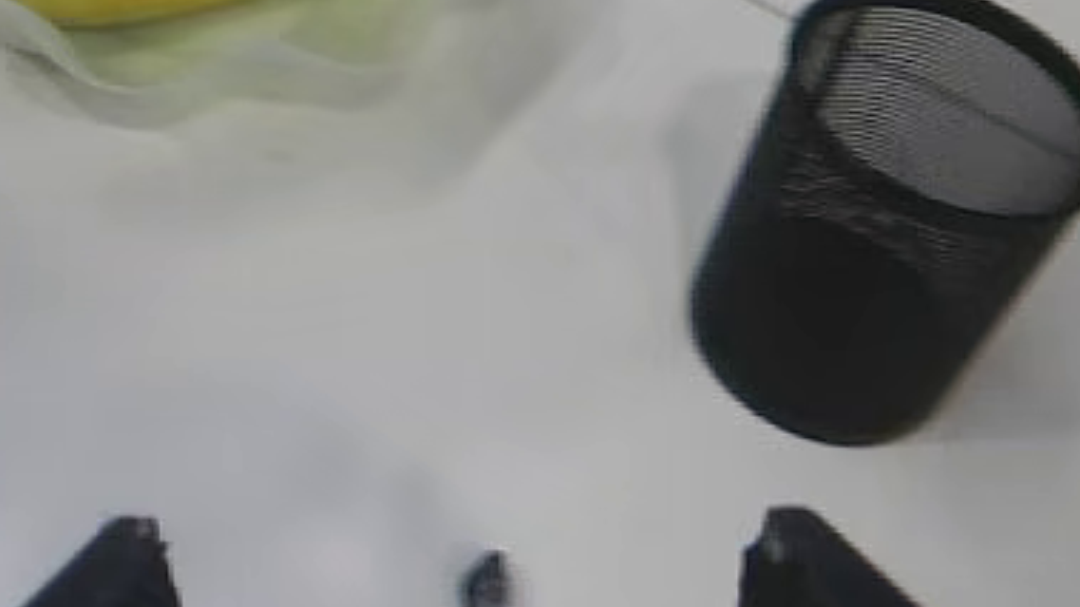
Prompt: Next: overall length of the holder at (x=904, y=215).
Options: 23.8 centimeters | 6.8 centimeters | 12.7 centimeters
Response: 12.7 centimeters

Prompt: Planning a pinch grasp: is the holder at (x=904, y=215) narrower than the 3.6 centimeters finger gap?
Options: Yes | No
Response: No

